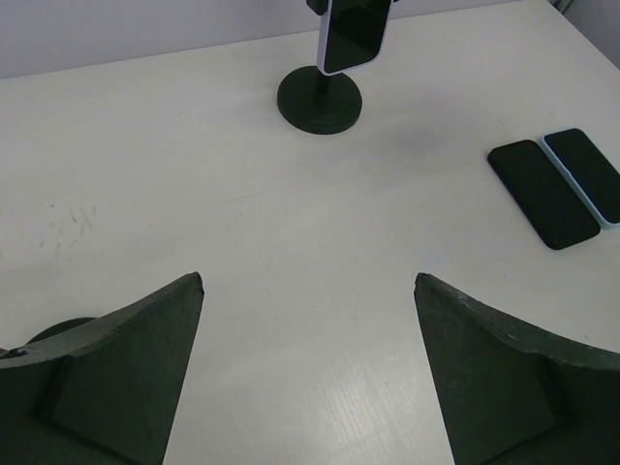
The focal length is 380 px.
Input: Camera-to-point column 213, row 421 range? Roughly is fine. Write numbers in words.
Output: Three hundred twenty-one millimetres.
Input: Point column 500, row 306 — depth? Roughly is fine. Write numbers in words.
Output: Four hundred one millimetres.
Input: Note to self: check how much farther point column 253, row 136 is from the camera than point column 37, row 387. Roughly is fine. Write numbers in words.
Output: Four hundred six millimetres.
